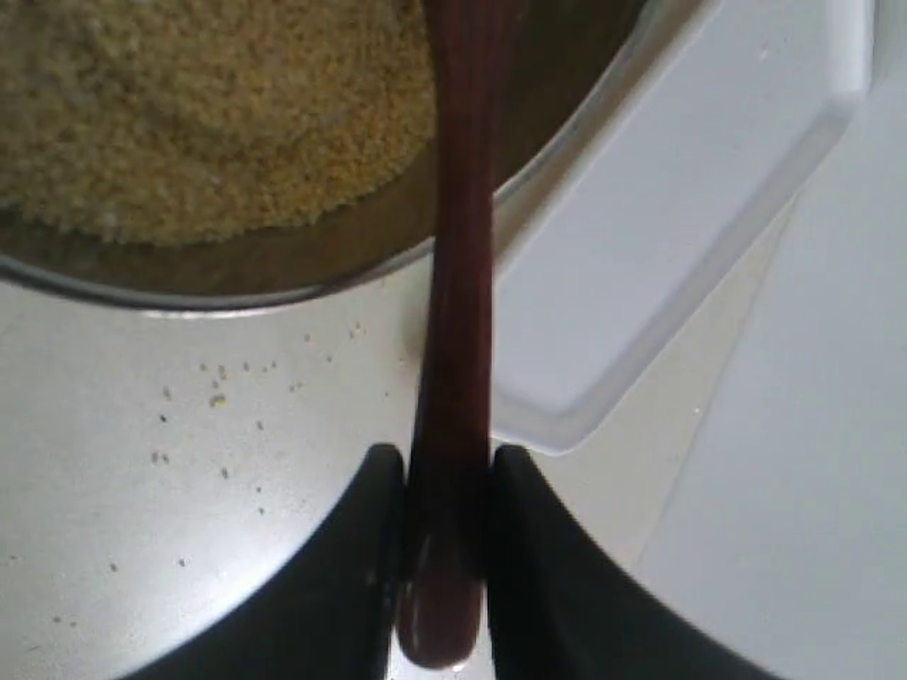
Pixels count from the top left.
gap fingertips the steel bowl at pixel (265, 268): 4.9 cm.
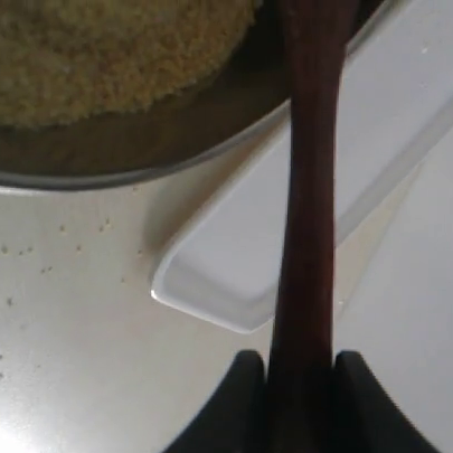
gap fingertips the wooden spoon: 7.5 cm.
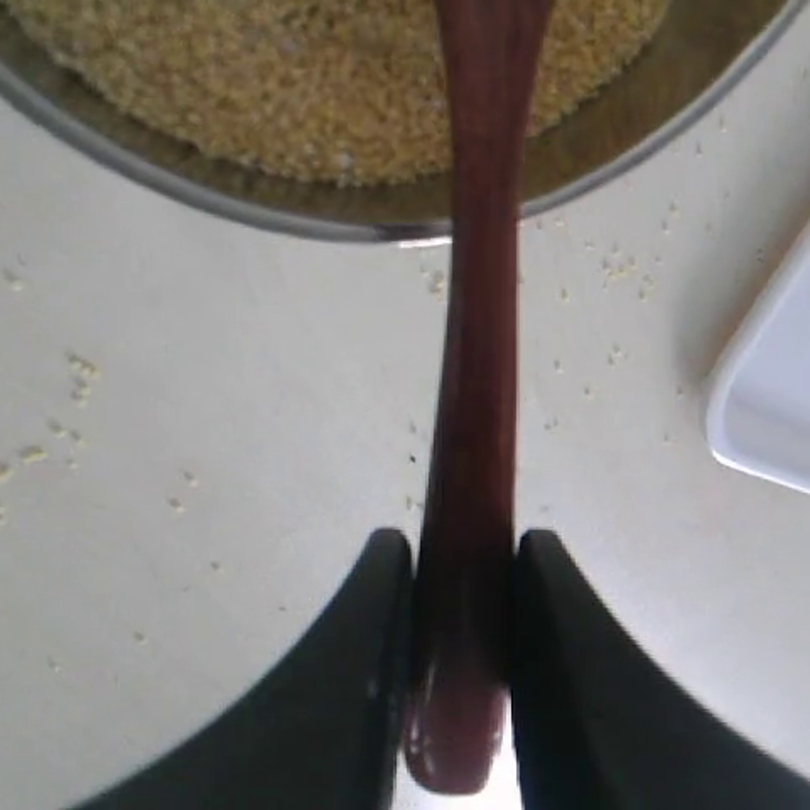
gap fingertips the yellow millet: 7.3 cm.
